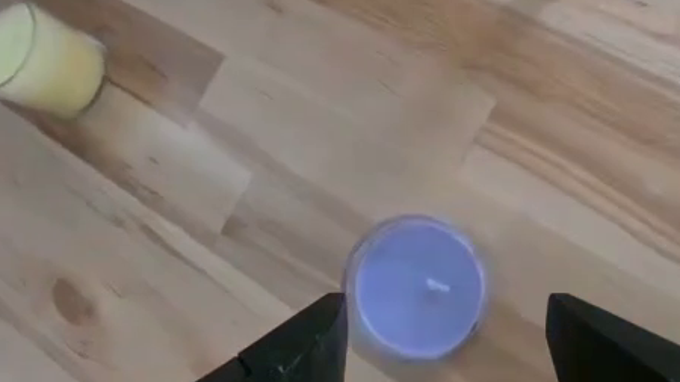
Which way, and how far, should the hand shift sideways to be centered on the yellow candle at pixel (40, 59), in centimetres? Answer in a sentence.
Measured left/right from the fingertips, the yellow candle at pixel (40, 59) sits 19.0 cm to the left.
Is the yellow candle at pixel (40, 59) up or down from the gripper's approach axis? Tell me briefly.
The gripper should go up.
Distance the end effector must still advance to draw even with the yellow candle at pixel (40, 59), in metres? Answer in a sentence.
Counting only the direction the gripper points, the yellow candle at pixel (40, 59) is ahead of the jaw tips by 0.153 m.
